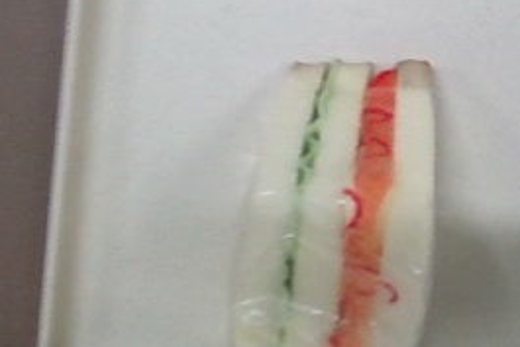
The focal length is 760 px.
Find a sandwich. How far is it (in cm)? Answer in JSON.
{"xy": [332, 300], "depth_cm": 18.9}
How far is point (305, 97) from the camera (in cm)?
23.5
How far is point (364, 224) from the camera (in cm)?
20.0
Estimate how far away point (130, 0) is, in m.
0.253
